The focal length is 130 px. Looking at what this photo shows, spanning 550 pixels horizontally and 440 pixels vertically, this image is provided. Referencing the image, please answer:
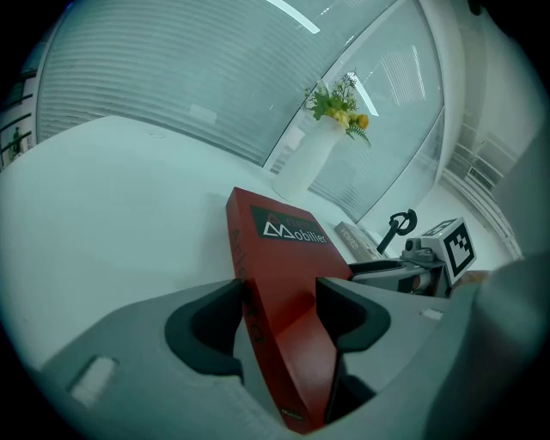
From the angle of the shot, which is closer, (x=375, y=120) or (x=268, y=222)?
(x=268, y=222)

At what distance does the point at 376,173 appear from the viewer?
75.2 cm

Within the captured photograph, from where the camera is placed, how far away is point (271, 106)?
0.345 m

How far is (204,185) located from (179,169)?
56 mm

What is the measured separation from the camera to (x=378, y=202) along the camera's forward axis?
40.32 inches

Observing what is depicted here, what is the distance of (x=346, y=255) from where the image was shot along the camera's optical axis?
0.317 metres

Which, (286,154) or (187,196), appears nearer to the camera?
(187,196)

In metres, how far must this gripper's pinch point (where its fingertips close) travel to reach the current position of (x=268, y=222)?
0.062

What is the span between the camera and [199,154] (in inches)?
10.51

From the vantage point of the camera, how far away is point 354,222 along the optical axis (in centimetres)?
111.1

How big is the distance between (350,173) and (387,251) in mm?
1086

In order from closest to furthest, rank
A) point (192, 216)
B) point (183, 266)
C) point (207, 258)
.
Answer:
point (183, 266) < point (207, 258) < point (192, 216)

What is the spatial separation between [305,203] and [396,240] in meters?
1.831

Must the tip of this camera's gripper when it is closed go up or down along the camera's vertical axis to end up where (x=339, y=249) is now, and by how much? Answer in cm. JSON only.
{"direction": "down", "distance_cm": 3.0}

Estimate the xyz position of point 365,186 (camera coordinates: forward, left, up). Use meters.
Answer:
(0.814, -0.643, 0.227)

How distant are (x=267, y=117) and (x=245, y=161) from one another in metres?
0.170

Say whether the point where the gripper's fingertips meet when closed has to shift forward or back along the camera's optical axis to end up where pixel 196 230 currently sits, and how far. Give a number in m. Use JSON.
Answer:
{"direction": "forward", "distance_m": 0.023}

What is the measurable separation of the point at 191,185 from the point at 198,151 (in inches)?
6.14

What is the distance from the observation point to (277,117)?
1.223 feet

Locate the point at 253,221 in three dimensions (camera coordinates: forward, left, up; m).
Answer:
(0.134, 0.023, -0.003)

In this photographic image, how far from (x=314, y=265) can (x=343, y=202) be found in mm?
844

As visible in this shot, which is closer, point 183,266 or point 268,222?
point 183,266

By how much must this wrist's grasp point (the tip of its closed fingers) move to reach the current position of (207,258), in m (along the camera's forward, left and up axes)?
(0.008, 0.077, 0.013)

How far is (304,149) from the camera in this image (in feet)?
0.954

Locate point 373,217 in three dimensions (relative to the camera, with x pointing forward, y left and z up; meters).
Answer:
(1.220, -1.054, 0.005)

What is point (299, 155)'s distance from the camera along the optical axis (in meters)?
0.299

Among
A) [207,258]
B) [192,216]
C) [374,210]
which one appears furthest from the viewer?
[374,210]
